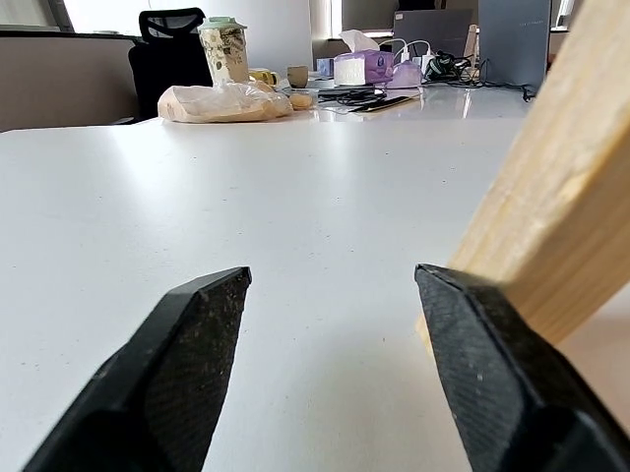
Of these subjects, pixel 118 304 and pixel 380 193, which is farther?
pixel 380 193

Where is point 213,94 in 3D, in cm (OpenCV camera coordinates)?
(-17.9, -26.0, 48.6)

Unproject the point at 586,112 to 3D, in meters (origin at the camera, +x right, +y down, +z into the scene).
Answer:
(0.055, -0.030, 0.062)

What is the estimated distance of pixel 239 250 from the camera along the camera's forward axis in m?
0.181

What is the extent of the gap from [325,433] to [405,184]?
213 mm

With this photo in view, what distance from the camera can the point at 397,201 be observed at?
22.8cm

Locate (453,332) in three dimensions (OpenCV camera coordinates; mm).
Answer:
(31, 19, 72)

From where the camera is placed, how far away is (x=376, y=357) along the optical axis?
11.2 centimetres

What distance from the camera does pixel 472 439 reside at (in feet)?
0.211

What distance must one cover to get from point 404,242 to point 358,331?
0.077 m

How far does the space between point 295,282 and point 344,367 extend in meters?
0.054

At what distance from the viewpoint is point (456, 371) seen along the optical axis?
2.78 inches

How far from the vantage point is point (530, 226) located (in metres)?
0.073

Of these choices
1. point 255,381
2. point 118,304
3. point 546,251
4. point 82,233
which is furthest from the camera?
point 82,233

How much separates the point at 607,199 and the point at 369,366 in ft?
0.271

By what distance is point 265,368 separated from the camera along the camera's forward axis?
11.0cm

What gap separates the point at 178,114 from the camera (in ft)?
1.571

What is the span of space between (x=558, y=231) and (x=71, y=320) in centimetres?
18.5

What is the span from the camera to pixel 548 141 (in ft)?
0.229

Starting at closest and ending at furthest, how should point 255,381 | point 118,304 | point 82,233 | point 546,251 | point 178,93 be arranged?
point 546,251 < point 255,381 < point 118,304 < point 82,233 < point 178,93

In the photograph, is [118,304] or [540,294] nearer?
[540,294]

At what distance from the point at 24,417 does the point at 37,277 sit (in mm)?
95

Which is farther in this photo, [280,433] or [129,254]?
[129,254]
